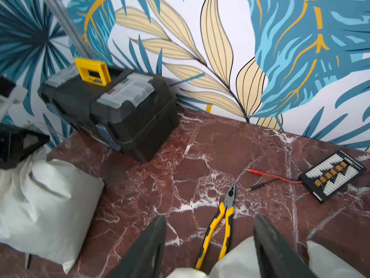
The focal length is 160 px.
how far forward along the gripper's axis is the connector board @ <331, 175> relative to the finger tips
It's 23.8 centimetres.
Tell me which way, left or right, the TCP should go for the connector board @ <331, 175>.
I'd say right.
